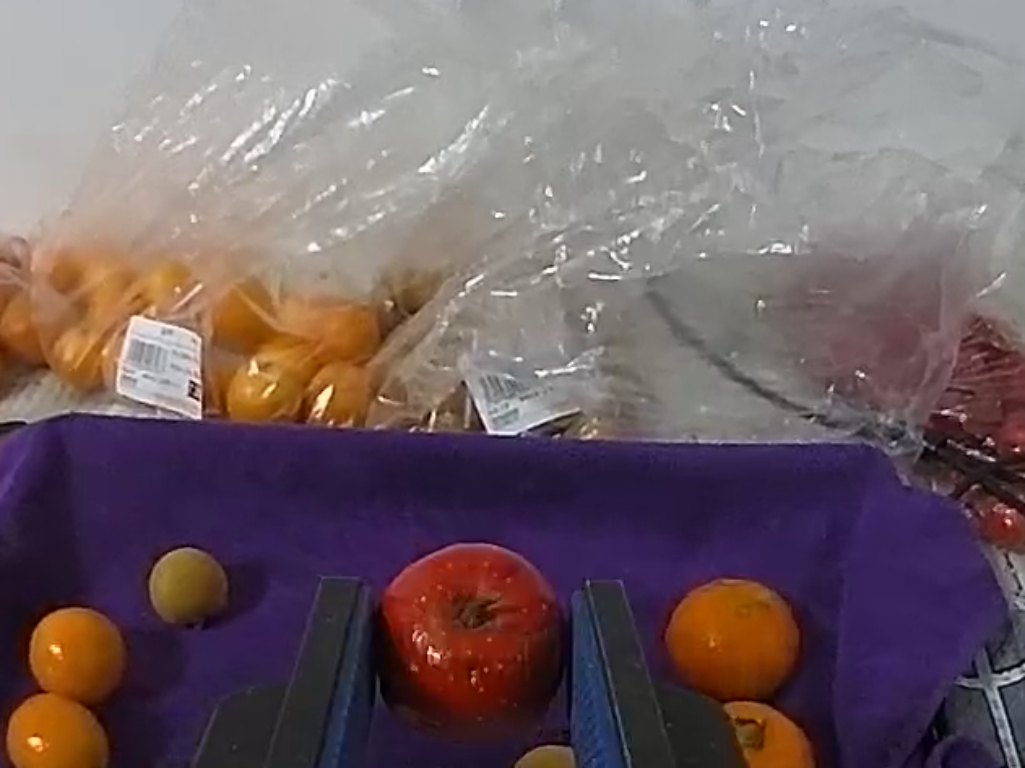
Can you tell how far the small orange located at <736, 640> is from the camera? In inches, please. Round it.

around 11in

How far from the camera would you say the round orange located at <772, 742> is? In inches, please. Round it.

around 10in

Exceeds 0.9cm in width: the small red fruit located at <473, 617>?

yes

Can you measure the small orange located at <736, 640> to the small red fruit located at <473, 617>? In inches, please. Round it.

around 8in

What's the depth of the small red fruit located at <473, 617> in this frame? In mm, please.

around 111mm

